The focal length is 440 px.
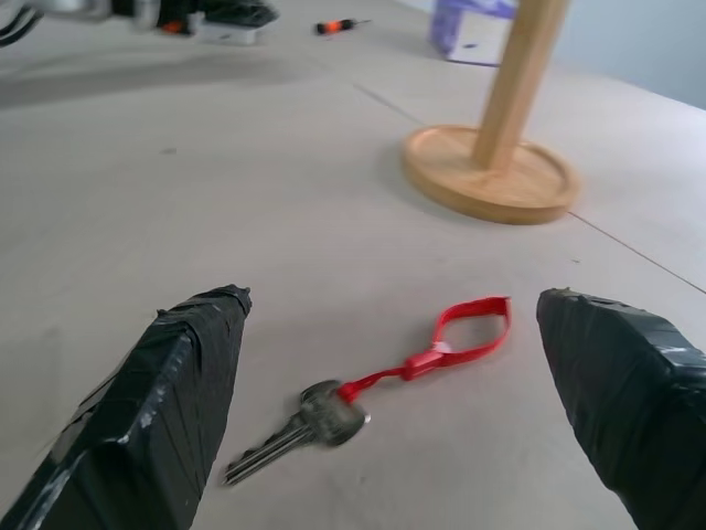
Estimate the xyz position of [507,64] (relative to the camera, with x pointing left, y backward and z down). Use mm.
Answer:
(-100, -270, -125)

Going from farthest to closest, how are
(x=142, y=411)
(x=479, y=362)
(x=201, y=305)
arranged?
(x=479, y=362) → (x=201, y=305) → (x=142, y=411)

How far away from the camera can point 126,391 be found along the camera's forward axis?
0.060 meters

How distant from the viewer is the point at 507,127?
11.13 inches

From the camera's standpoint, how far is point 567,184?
0.976 feet

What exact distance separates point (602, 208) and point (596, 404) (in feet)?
0.887

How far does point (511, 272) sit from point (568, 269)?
0.120 feet

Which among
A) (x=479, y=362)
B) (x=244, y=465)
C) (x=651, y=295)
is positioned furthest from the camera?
(x=651, y=295)

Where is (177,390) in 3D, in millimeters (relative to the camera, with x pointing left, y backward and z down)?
(25, -64, 19)

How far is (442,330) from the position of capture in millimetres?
193

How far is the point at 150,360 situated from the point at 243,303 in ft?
0.117

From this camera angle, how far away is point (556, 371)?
0.092 metres

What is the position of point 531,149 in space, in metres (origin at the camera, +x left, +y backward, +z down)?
(-0.142, -0.336, -0.089)

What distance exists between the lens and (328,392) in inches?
6.34

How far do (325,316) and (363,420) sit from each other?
5.1 centimetres

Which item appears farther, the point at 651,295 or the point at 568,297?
the point at 651,295

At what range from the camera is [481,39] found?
534 mm

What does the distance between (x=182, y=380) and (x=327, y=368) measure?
109 millimetres

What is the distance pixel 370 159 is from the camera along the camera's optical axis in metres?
0.322

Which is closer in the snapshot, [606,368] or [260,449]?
[606,368]

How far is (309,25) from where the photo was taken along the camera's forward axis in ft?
2.034

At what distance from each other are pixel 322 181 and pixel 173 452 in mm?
242

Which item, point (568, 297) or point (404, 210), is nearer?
point (568, 297)
